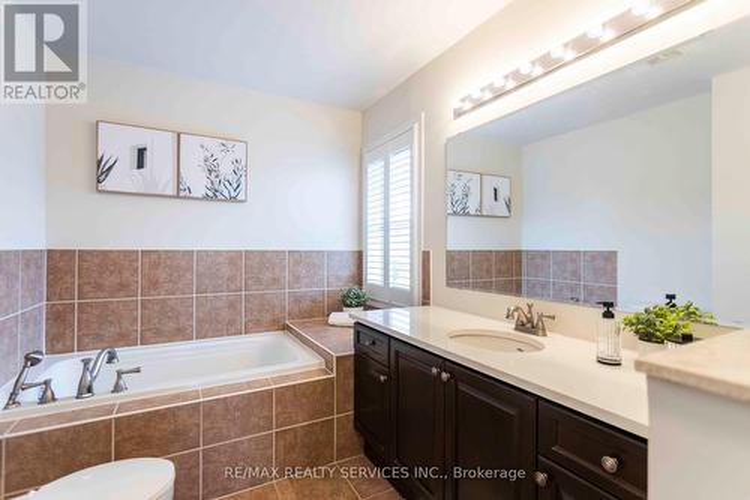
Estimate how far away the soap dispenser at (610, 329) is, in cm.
119.9
